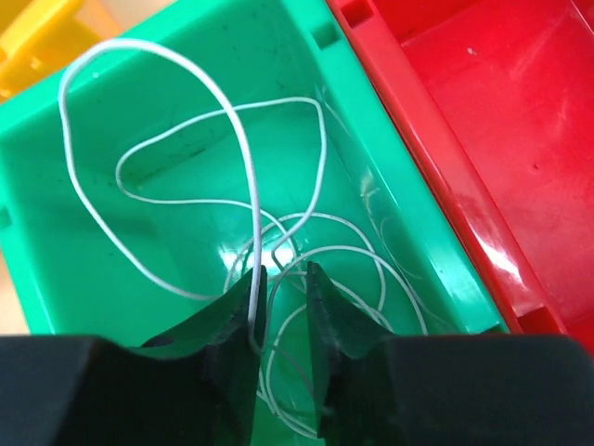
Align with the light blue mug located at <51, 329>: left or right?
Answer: no light blue mug in this image
Locate the green bin with one point.
Answer: <56, 279>
